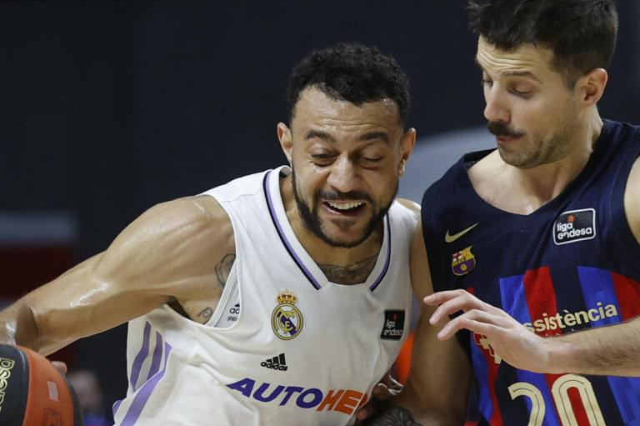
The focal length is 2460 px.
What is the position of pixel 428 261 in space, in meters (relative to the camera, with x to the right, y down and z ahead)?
(0.33, 0.15, 7.46)

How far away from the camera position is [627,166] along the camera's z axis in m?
6.86

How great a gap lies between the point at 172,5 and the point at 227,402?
16.2 m

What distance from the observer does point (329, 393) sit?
7.25 meters

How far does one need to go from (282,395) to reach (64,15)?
725 inches

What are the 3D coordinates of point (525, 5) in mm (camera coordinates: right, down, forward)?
(562, -567, 6742)

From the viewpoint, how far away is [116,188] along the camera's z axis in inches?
986

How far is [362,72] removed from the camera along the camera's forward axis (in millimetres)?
7108

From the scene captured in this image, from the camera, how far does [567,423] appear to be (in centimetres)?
686

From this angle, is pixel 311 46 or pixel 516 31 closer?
pixel 516 31

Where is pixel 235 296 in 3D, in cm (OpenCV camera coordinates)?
(-24, 24, 713)

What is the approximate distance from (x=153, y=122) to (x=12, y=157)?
3002 millimetres

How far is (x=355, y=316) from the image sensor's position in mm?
7277

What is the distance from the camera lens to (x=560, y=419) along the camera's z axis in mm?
6868

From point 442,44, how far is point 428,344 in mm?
14979

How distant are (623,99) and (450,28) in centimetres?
177

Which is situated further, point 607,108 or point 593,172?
point 607,108

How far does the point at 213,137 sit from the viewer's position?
904 inches

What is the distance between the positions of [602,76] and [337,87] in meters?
0.76

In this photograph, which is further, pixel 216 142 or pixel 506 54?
pixel 216 142

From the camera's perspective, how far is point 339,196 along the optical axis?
6.94 meters
